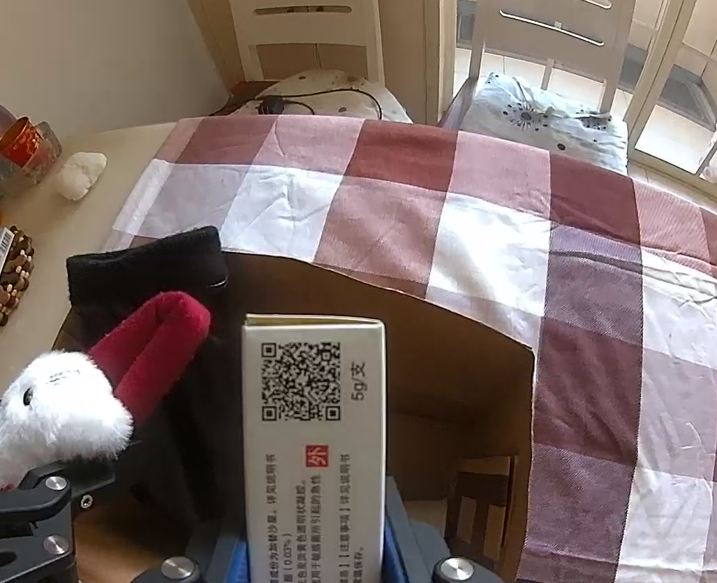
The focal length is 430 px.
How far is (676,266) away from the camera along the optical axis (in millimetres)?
386

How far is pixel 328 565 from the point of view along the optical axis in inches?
3.28

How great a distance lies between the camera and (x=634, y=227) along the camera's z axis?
1.323 feet

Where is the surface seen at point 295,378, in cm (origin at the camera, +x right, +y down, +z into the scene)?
(-1.4, 2.0, 9.6)

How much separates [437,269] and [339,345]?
27.7 cm

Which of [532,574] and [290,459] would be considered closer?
[290,459]

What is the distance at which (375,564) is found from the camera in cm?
8.4

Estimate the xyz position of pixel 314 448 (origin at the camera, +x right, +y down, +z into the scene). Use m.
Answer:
(-0.010, 0.035, 0.092)

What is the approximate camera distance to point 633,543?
10.43 inches

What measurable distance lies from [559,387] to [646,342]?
4.63 inches

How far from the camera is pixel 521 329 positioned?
344 millimetres

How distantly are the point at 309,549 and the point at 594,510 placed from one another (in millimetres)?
308

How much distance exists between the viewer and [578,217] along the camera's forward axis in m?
0.401

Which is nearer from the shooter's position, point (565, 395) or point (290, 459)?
point (290, 459)

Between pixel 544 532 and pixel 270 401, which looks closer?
pixel 270 401

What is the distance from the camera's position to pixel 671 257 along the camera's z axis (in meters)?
0.390

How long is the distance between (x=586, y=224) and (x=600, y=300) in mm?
85

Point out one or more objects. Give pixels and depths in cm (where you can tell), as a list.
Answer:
- red-and-white checked cloth (589, 240): 39.1 cm
- toy (55, 415)
- tall white medicine box (313, 484): 8.8 cm
